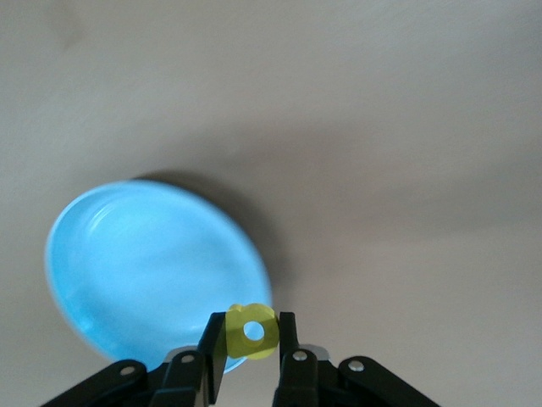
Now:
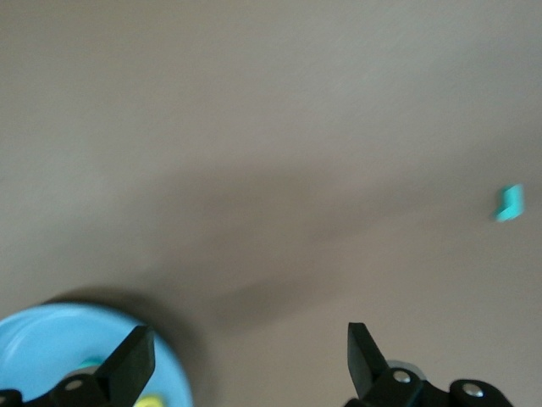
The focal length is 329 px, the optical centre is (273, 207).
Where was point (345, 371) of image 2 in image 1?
[448, 292]
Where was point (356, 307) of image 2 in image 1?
[480, 218]
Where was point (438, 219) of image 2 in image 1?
out of view
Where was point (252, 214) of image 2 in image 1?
[374, 90]
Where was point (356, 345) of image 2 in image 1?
on the gripper
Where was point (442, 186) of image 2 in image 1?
out of view
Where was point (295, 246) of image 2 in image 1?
[419, 135]
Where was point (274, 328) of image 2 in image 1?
[375, 233]
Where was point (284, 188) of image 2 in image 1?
[422, 57]
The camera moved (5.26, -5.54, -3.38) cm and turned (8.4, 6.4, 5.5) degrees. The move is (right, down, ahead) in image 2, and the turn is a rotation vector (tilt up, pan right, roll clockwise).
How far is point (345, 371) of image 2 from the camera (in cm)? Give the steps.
Same point in image 1: (448, 292)
Lens distortion: small
Corrected for the turn = (448, 292) rotated by (-8.4, -6.4, -5.5) degrees = (419, 324)
Disparity in x = 419 - 345 = 74 px
Pixels from centre = 419 - 273 = 146 px
Depth = (focal length * move right - pixels from centre * move ahead) / disparity = (329 * 5.26 - 146 * (-3.38)) / 74 = (1730.54 - (-493.48)) / 74 = 2224.02 / 74 = 30.1 cm
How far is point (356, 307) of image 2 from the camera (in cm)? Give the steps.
Same point in image 1: (480, 218)
Lens distortion: small
Corrected for the turn = (480, 218) rotated by (-8.4, -6.4, -5.5) degrees = (436, 247)
Disparity in x = 436 - 356 = 80 px
Pixels from centre = 436 - 273 = 163 px
Depth = (focal length * move right - pixels from centre * move ahead) / disparity = (329 * 5.26 - 163 * (-3.38)) / 80 = (1730.54 - (-550.94)) / 80 = 2281.48 / 80 = 28.5 cm
